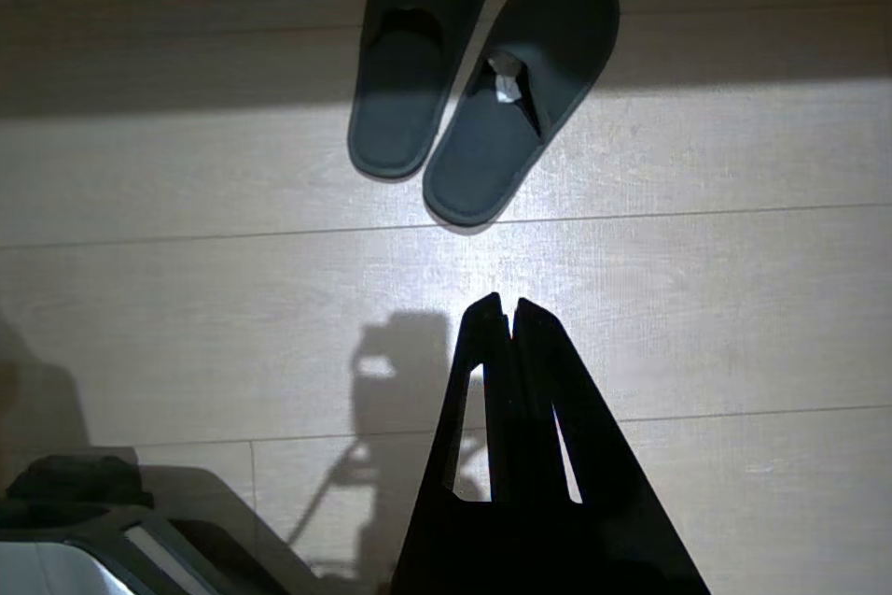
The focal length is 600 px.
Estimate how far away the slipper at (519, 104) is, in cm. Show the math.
True size ≈ 9.7 cm
Endpoints: (470, 80), (562, 125)
Size in the image = √((562 − 470)² + (125 − 80)²) = 102 px
Depth = focal length × true size / size in the image = 600 × 9.7 / 102 = 57.1 cm
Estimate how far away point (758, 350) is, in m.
0.582
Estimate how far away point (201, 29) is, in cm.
57.3
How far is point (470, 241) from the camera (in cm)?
57.9
